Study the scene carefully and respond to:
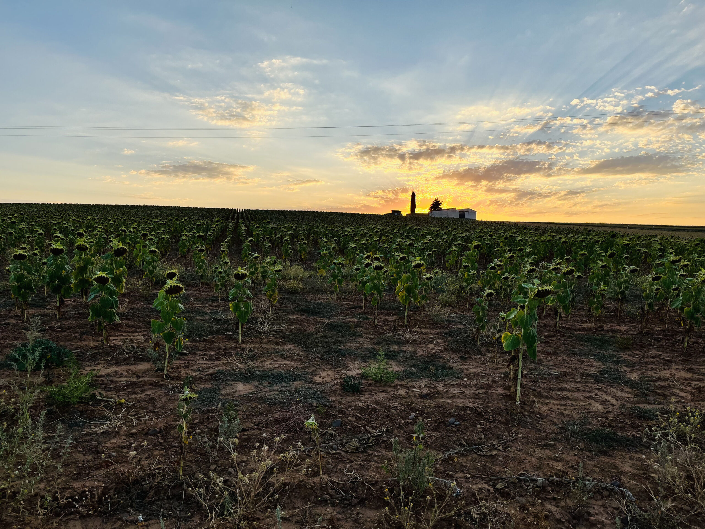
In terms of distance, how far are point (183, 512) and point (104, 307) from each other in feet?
12.9

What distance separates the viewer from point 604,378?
5949mm

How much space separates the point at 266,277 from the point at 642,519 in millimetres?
8892

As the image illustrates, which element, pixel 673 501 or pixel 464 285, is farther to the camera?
pixel 464 285

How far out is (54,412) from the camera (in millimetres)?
4293

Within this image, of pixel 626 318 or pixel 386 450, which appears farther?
pixel 626 318

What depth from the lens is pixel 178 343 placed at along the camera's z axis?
17.5ft

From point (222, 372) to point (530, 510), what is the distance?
4.17 meters

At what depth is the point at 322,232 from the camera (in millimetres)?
25172

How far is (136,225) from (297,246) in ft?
32.3

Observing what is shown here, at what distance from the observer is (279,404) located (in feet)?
15.4

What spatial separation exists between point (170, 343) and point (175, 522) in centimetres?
276

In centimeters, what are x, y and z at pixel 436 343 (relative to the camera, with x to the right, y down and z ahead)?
(161, 151, 736)

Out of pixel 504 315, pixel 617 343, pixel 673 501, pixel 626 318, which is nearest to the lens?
pixel 673 501

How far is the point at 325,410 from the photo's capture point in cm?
457

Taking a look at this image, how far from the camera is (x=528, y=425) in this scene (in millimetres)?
4473

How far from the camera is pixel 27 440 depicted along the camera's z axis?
360 centimetres

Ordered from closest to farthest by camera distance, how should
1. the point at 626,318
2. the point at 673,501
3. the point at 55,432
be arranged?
1. the point at 673,501
2. the point at 55,432
3. the point at 626,318

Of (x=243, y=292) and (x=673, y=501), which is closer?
(x=673, y=501)

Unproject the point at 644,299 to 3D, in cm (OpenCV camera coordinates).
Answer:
(718, 87, 948)

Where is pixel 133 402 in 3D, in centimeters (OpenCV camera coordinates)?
(-263, 166, 462)

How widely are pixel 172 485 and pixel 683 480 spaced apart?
446 cm

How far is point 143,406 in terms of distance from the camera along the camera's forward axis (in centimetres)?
454
